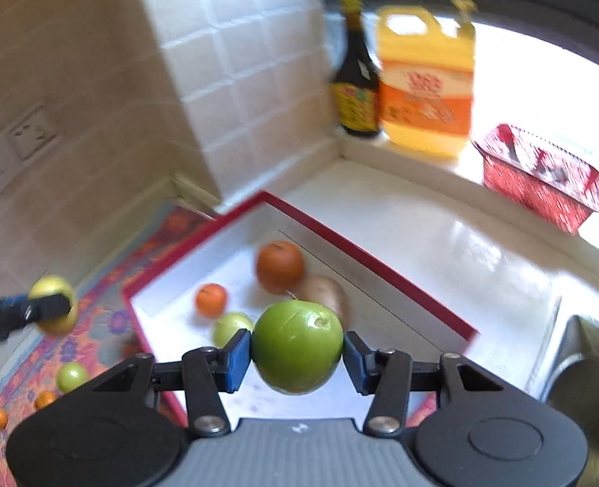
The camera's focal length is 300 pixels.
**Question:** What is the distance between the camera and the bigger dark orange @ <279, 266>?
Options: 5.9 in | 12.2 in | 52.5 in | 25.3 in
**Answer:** 12.2 in

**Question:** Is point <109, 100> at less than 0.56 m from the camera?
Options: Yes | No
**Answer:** Yes

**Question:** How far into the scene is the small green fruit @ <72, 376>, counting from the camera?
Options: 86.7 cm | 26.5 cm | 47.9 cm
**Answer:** 26.5 cm

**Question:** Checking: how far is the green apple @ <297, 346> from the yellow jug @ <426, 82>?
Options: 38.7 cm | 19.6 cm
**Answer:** 38.7 cm

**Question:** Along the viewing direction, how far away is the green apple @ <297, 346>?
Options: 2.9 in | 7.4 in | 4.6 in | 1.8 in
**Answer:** 4.6 in

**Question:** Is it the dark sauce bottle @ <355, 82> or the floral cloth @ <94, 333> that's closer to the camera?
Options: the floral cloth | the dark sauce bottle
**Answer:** the floral cloth

